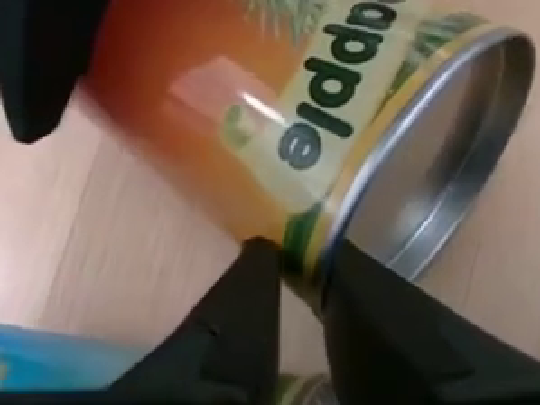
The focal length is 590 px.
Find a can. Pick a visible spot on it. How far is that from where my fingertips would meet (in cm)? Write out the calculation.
Where the fingertips would meet: at (308, 270), depth ~ 10.9 cm
Can: at (315, 96), depth ~ 9.9 cm
Forward = object depth - fingertip depth = 9.9 - 10.9 = -1.0 cm
Right of the fingertips ~ 0.0 cm
Down from the fingertips ~ -3.1 cm
Distance = sqrt(forward**2 + right**2 + down**2) = sqrt((-1.0)**2 + 0.0**2 + (-3.1)**2) = 3.3 cm
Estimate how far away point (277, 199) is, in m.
0.101
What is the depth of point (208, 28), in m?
0.108
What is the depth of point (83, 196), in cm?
19.4
